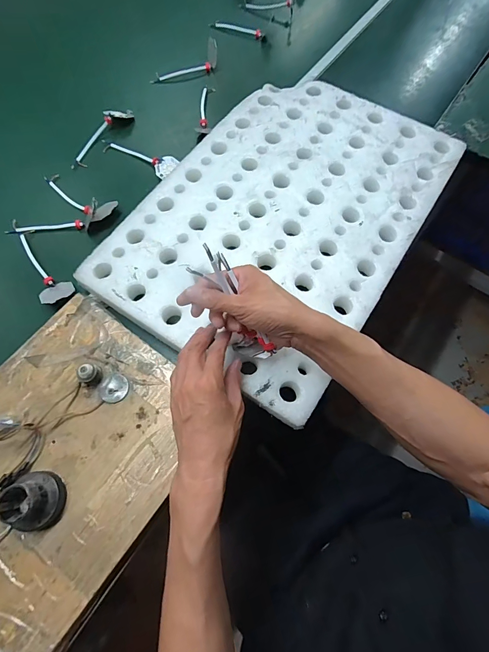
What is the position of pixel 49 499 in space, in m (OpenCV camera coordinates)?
(-0.215, 0.191, 0.383)

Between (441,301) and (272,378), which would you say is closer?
(272,378)

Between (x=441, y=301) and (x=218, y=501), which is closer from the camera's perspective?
(x=218, y=501)

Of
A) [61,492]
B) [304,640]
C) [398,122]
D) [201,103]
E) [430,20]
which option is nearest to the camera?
[304,640]

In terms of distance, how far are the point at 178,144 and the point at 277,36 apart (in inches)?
15.11

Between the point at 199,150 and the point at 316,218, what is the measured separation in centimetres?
22.7

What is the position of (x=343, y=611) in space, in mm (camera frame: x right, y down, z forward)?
(93, 269, 326)

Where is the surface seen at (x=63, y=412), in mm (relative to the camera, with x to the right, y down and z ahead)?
(-225, 107, 431)

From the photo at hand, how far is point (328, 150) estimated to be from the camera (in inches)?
22.32

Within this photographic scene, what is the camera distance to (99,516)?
393 mm

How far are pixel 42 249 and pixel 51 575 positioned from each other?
0.444m

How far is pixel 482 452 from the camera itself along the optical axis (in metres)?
0.337

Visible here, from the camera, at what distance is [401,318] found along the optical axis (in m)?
1.239

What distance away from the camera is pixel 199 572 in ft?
1.038

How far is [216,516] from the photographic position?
12.93 inches

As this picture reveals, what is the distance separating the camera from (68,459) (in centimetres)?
41.4

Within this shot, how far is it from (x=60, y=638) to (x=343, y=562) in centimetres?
30.5

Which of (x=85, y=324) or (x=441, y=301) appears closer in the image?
(x=85, y=324)

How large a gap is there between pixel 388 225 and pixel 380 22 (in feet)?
1.786

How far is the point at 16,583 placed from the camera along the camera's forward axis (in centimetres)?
36.8

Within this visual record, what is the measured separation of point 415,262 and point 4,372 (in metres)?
1.211

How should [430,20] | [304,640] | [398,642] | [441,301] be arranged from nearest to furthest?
[398,642] → [304,640] → [430,20] → [441,301]

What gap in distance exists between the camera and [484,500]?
1.161 feet
